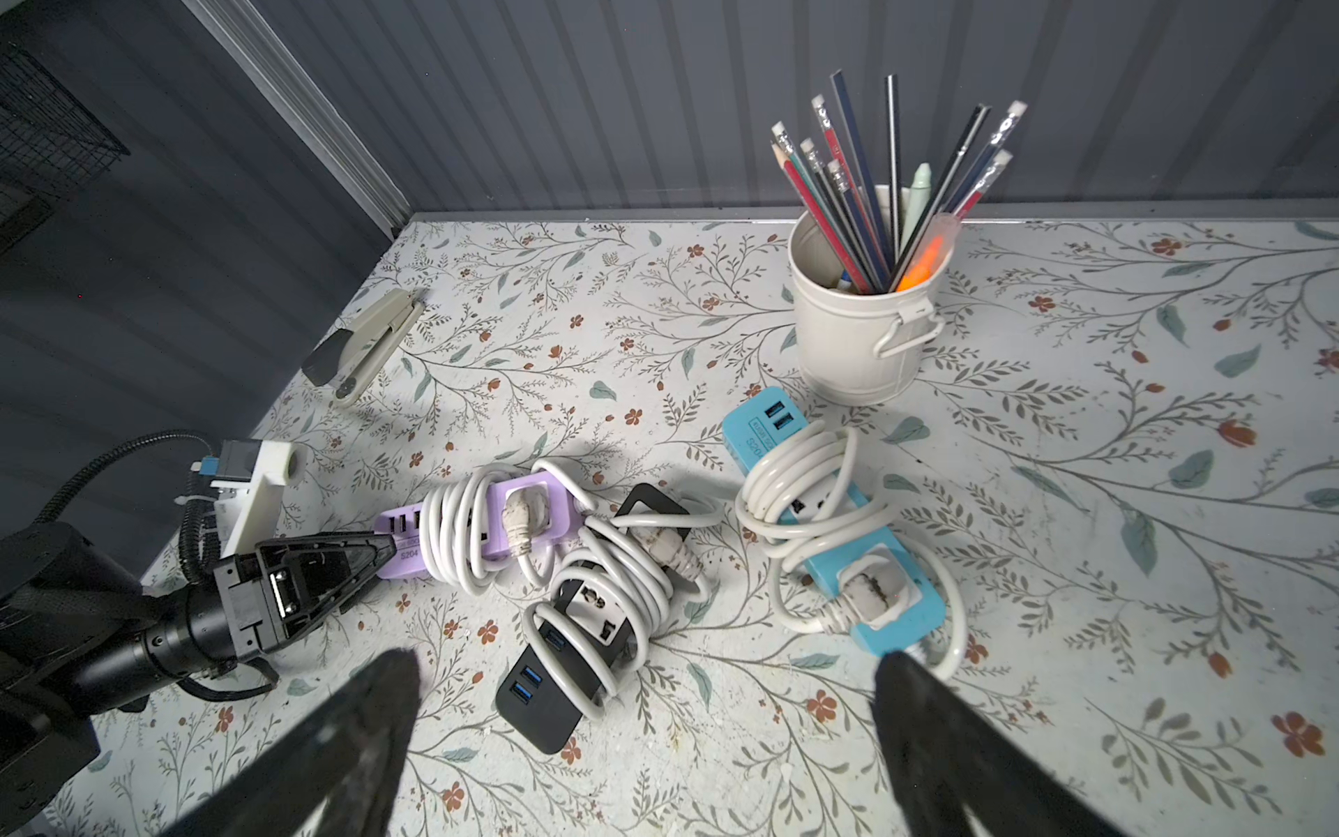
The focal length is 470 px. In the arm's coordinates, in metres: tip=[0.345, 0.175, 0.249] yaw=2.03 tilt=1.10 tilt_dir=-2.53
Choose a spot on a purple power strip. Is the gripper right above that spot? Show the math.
Purple power strip: at (397, 521)
Where the gripper would land: (767, 737)
Offset right in the image ≈ -0.263 m
Offset up in the image ≈ 0.133 m
Image right, in the arm's axes = (cos(yaw), sin(yaw)) = (cos(2.03), sin(2.03)) = (-0.443, 0.896)
Image up, in the arm's axes = (-sin(yaw), cos(yaw)) = (-0.896, -0.443)
Move = offset right × image right + offset up × image up = -0.263 × (-0.443, 0.896) + 0.133 × (-0.896, -0.443) = (-0.003, -0.295) m
New position = tip + move = (0.345, 0.175) + (-0.003, -0.295) = (0.342, -0.120) m
Length of the move = √((-0.003)² + (-0.295)²) = 0.295 m
Lined up (within 0.02 m)? 0.295 ≥ 0.02, so no
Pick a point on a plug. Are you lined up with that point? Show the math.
Plug: at (881, 594)
Where the gripper would land: (767, 737)
Offset right in the image ≈ 0.071 m
Offset up in the image ≈ 0.054 m
Image right, in the arm's axes = (cos(yaw), sin(yaw)) = (cos(2.03), sin(2.03)) = (-0.443, 0.896)
Image up, in the arm's axes = (-sin(yaw), cos(yaw)) = (-0.896, -0.443)
Move = offset right × image right + offset up × image up = 0.071 × (-0.443, 0.896) + 0.054 × (-0.896, -0.443) = (-0.080, 0.040) m
New position = tip + move = (0.345, 0.175) + (-0.080, 0.040) = (0.265, 0.215) m
Length of the move = √((-0.080)² + 0.040²) = 0.089 m
Lined up (within 0.02 m)? 0.089 ≥ 0.02, so no
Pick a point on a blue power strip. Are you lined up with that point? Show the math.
Blue power strip: at (764, 420)
Where the gripper would land: (767, 737)
Offset right in the image ≈ 0.027 m
Offset up in the image ≈ 0.160 m
Image right, in the arm's axes = (cos(yaw), sin(yaw)) = (cos(2.03), sin(2.03)) = (-0.443, 0.896)
Image up, in the arm's axes = (-sin(yaw), cos(yaw)) = (-0.896, -0.443)
Move = offset right × image right + offset up × image up = 0.027 × (-0.443, 0.896) + 0.160 × (-0.896, -0.443) = (-0.155, -0.047) m
New position = tip + move = (0.345, 0.175) + (-0.155, -0.047) = (0.190, 0.128) m
Length of the move = √((-0.155)² + (-0.047)²) = 0.162 m
Lined up (within 0.02 m)? 0.162 ≥ 0.02, so no
